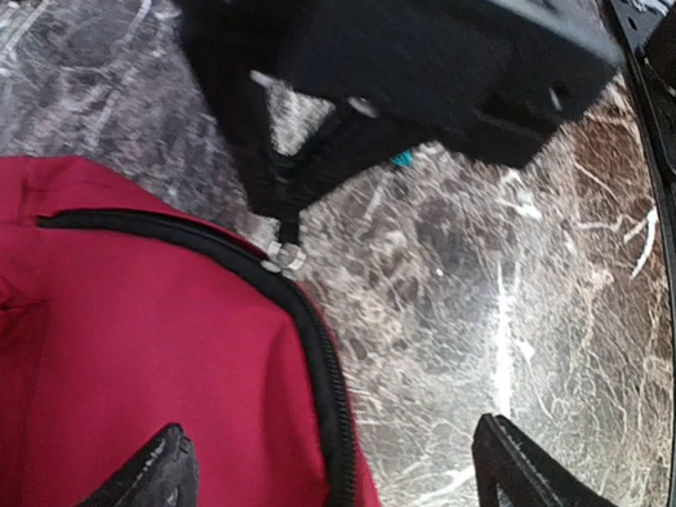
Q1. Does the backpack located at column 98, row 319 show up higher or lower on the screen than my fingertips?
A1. In the picture, the backpack located at column 98, row 319 appears higher than the fingertips.

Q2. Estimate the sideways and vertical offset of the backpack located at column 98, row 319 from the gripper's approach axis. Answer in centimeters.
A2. You'd move 9.8 cm left and 2.1 cm down.

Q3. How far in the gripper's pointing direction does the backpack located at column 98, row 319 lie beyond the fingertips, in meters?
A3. Something like 0.068 m.

